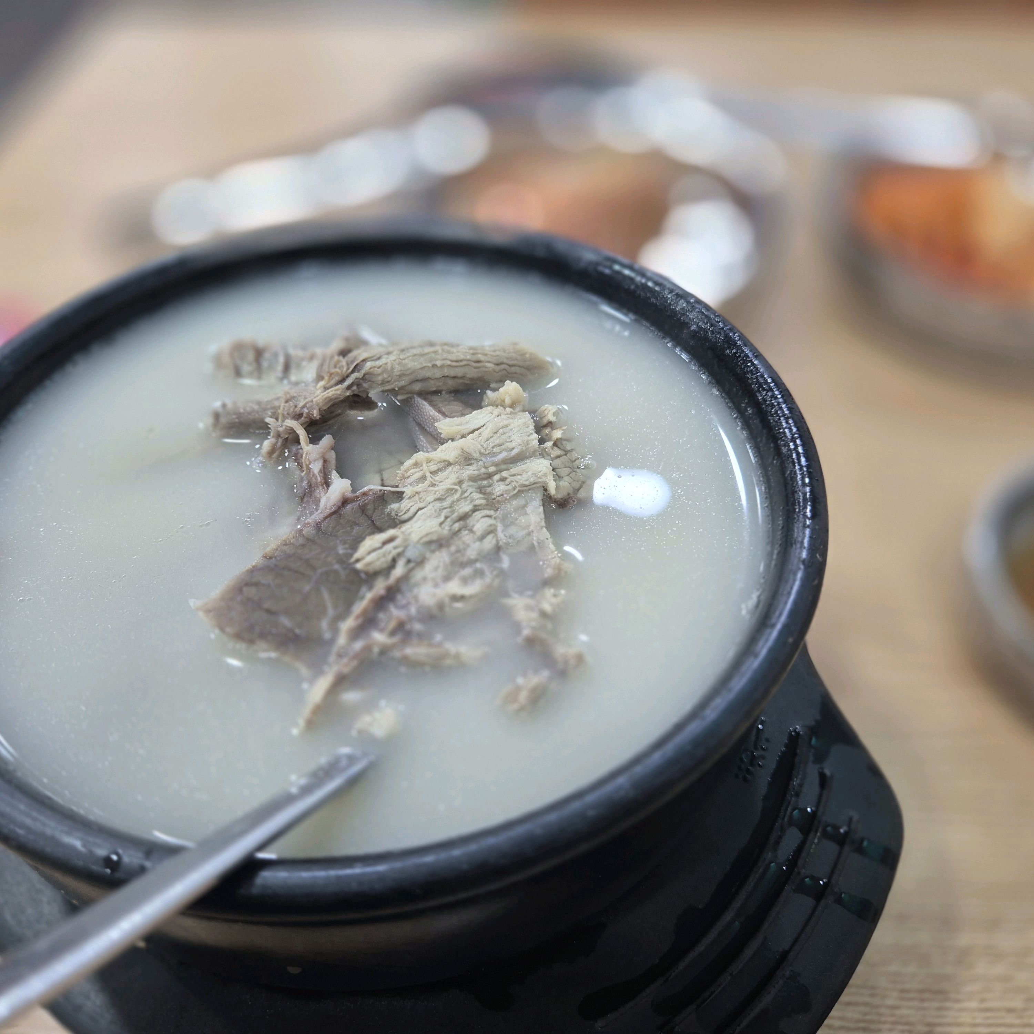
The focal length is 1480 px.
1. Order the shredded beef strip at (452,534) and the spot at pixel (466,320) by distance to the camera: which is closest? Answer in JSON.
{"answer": "shredded beef strip at (452,534)"}
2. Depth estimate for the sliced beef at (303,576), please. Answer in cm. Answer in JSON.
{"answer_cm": 25.9}
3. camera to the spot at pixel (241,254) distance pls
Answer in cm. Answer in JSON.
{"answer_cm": 32.5}
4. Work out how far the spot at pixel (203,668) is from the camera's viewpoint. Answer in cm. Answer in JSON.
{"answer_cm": 25.5}
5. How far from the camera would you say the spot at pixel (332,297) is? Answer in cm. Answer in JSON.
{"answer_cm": 33.0}
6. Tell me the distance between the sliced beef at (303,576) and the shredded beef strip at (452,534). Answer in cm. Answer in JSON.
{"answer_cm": 2.8}
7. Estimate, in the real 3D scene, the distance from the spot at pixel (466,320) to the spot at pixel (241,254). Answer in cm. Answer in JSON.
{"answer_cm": 5.3}
